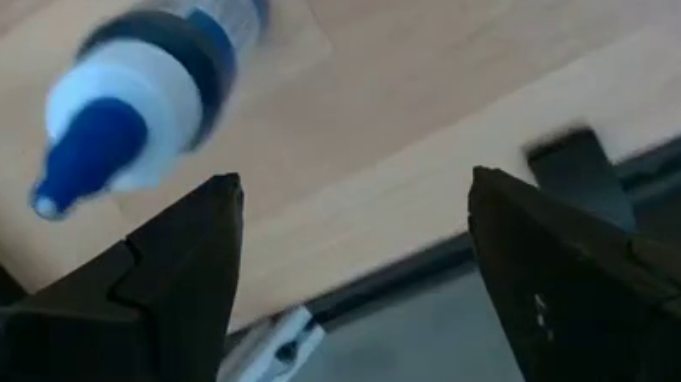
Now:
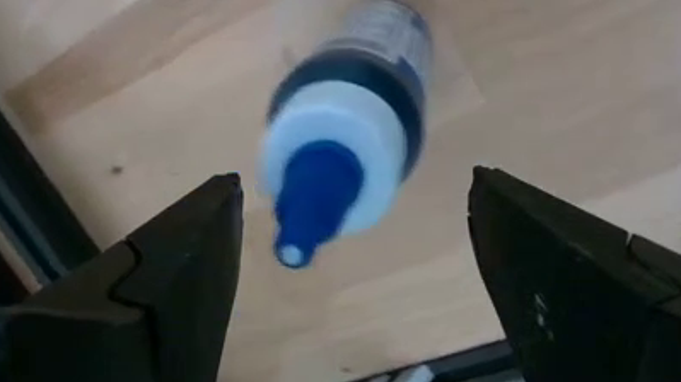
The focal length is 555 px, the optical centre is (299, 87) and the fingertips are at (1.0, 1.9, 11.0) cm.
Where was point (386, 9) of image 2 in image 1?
out of view
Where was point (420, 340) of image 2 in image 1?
[296, 285]
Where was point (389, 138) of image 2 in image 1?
[179, 97]
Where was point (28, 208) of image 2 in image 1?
out of view
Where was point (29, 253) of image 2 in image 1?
out of view
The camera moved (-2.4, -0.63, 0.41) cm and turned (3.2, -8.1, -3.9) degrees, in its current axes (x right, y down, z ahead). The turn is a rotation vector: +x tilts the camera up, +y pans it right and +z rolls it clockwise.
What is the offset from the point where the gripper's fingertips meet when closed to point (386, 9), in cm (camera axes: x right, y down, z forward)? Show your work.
Same point in image 1: out of view, so can't triangulate
Depth ~ 17.7 cm
Right of the camera = (x - centre x) * depth / focal length = (386 - 299) * 17.7 / 555 = 2.8 cm
Down from the camera = (y - centre y) * depth / focal length = (9 - 87) * 17.7 / 555 = -2.5 cm
From the fingertips = (right, down, depth) - fingertips = (2.8, -2.5, 17.7) - (1.0, 1.9, 11.0) = (1.8, -4.4, 6.7) cm
Between the fingers? no
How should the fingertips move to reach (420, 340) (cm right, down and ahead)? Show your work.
Same point in image 1: (296, 285)
Lens distortion: small
With the camera's turn undone = (296, 285) rotated by (-3.2, 8.1, 3.9) degrees = (361, 324)
Parallax in x = 361 - 420 = -59 px
Pixels from centre = 361 - 299 = 62 px
Depth = (focal length * move right - pixels from centre * move ahead) / parallax = (555 * (-2.4) - 62 * 0.41) / (-59) = (-1332 - 25.42) / (-59) = -1357.42 / (-59) = 23.0 cm
Right of the camera = (x - centre x) * depth / focal length = (420 - 299) * 23.0 / 555 = 5.0 cm
Down from the camera = (y - centre y) * depth / focal length = (340 - 87) * 23.0 / 555 = 10.5 cm
From the fingertips = (right, down, depth) - fingertips = (5.0, 10.5, 23.0) - (1.0, 1.9, 11.0) = (4.0, 8.6, 12.0) cm
Between the fingers? no
